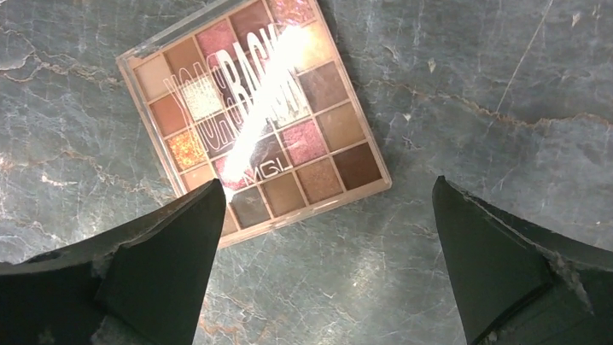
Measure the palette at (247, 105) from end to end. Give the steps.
Real span ~ 11.1 cm
Edges: (206, 6), (296, 220)
Apparent span = sqrt((296 - 206)**2 + (220 - 6)**2) = 232 px
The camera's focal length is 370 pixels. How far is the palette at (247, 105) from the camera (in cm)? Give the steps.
Depth = focal length * real span / apparent span = 370 * 11.1 / 232 = 17.7 cm
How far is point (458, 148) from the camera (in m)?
0.16
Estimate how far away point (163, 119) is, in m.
0.19
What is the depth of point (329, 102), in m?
0.16
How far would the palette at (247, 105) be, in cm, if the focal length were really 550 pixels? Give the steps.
Depth = focal length * real span / apparent span = 550 * 11.1 / 232 = 26.3 cm
